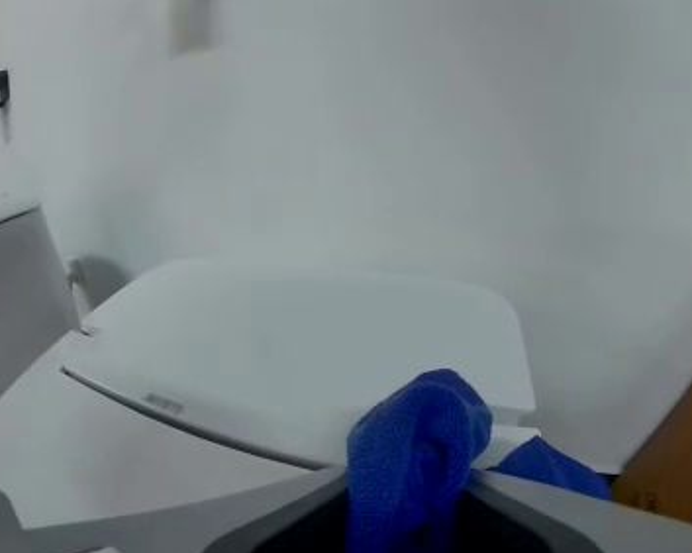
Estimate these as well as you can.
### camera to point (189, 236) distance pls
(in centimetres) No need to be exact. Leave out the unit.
55

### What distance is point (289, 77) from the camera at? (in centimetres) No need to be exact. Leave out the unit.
35

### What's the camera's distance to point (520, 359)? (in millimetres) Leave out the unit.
172

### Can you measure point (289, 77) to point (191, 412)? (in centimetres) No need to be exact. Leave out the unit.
38

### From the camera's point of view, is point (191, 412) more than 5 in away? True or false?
true

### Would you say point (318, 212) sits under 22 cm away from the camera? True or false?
false

